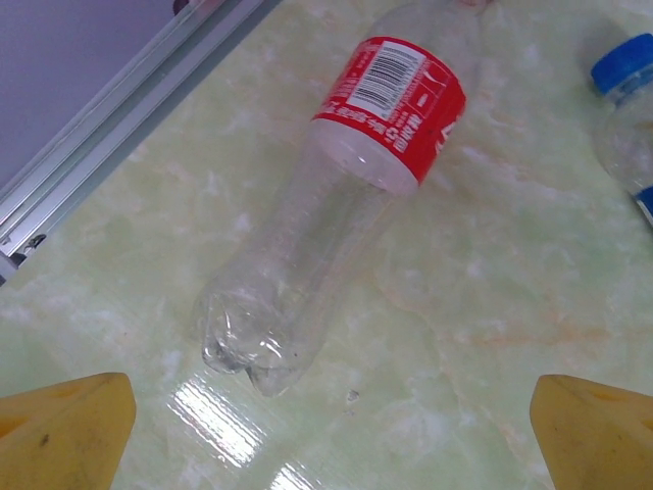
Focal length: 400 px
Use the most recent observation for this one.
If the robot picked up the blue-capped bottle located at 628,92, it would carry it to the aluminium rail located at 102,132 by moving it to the left in the frame.
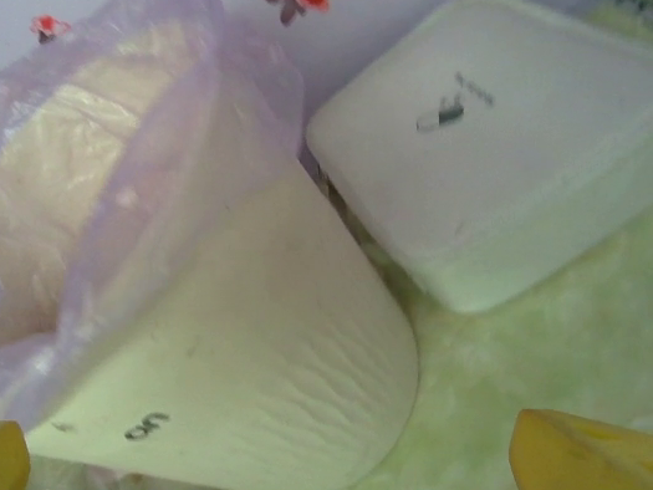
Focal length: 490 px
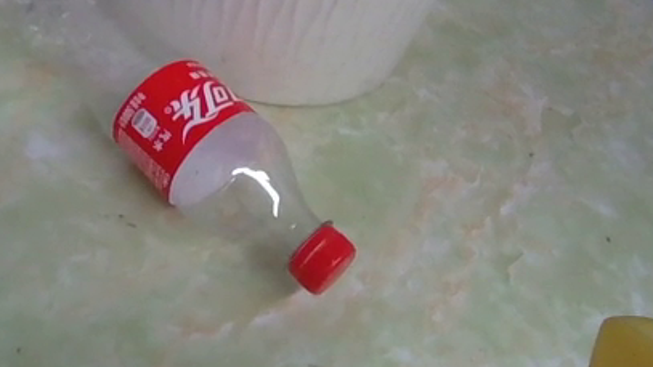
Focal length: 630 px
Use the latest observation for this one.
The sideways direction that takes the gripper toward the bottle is left.
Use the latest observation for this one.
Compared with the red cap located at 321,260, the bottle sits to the left in the photo.
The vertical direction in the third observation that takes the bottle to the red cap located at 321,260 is down.
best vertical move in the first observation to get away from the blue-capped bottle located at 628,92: down
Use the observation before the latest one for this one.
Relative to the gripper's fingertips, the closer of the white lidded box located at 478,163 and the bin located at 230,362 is the bin.
